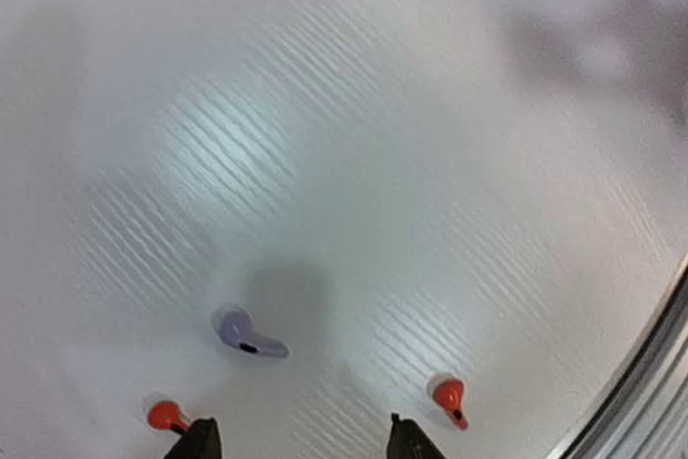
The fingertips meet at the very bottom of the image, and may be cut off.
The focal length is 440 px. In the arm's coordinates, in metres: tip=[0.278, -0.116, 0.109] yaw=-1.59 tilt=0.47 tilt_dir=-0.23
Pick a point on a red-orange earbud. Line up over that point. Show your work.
Red-orange earbud: pixel (449, 393)
Spot straight below the gripper: (278, 335)
Error right in the picture ~ 0.084 m
Error up in the picture ~ -0.032 m
Picture right, in the arm's axes = (cos(yaw), sin(yaw)) = (cos(-1.59), sin(-1.59)) = (-0.019, -1.000)
Picture up, in the arm's axes = (-sin(yaw), cos(yaw)) = (1.000, -0.019)
Move = error right * picture right + error up * picture up = 0.084 * (-0.019, -1.000) + (-0.032) * (1.000, -0.019) = (-0.034, -0.083) m
New position = tip + move = (0.278, -0.116) + (-0.034, -0.083) = (0.244, -0.199) m
Distance to move = sqrt((-0.034)**2 + (-0.083)**2) = 0.090 m
Lined up before moving (within 0.02 m)? 0.090 >= 0.02, so no
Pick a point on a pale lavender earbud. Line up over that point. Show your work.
Pale lavender earbud: pixel (236, 330)
Spot straight below the gripper: (278, 335)
Error right in the picture ~ -0.019 m
Error up in the picture ~ 0.004 m
Picture right, in the arm's axes = (cos(yaw), sin(yaw)) = (cos(-1.59), sin(-1.59)) = (-0.019, -1.000)
Picture up, in the arm's axes = (-sin(yaw), cos(yaw)) = (1.000, -0.019)
Move = error right * picture right + error up * picture up = -0.019 * (-0.019, -1.000) + 0.004 * (1.000, -0.019) = (0.004, 0.019) m
New position = tip + move = (0.278, -0.116) + (0.004, 0.019) = (0.282, -0.097) m
Distance to move = sqrt(0.004**2 + 0.019**2) = 0.019 m
Lined up before moving (within 0.02 m)? 0.019 < 0.02, so yes
